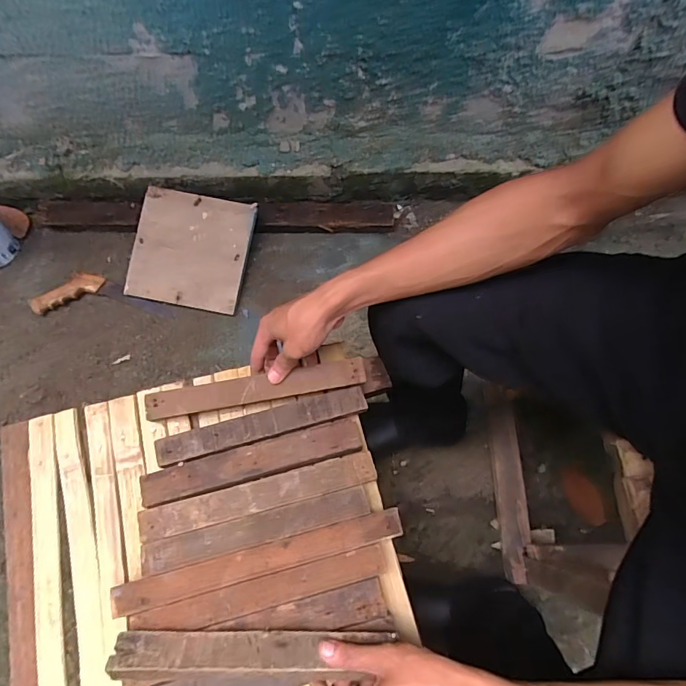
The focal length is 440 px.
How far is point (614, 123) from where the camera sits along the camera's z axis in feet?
3.296

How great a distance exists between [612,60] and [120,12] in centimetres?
90.7

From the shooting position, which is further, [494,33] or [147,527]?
[494,33]

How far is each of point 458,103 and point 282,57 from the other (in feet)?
1.257

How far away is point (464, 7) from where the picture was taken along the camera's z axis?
767mm

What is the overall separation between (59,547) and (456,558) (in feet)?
2.150

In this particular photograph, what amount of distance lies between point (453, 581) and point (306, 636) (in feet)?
1.693

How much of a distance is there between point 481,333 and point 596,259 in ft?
0.479

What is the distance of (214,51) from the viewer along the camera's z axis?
2.595 feet

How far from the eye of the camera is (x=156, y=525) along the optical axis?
453mm

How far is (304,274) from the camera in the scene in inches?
40.07

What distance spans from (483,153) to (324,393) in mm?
806

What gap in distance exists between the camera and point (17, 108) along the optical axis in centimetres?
88.3

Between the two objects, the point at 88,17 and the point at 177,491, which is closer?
the point at 177,491

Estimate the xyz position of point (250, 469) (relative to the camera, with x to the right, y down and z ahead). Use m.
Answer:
(-0.099, 0.136, 0.476)

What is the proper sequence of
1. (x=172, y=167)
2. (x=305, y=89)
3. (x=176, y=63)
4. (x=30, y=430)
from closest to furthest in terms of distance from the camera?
(x=30, y=430) < (x=176, y=63) < (x=305, y=89) < (x=172, y=167)

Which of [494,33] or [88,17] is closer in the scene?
[88,17]

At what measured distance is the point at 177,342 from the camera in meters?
0.958

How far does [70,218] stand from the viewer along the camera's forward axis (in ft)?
3.329

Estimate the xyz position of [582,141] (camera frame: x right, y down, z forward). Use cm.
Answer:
(56.6, -47.5, 103.9)

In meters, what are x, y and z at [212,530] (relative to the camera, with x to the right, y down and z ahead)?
(-0.135, 0.194, 0.455)

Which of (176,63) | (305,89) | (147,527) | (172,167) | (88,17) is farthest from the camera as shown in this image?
(172,167)

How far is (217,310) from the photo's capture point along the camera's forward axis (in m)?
0.974
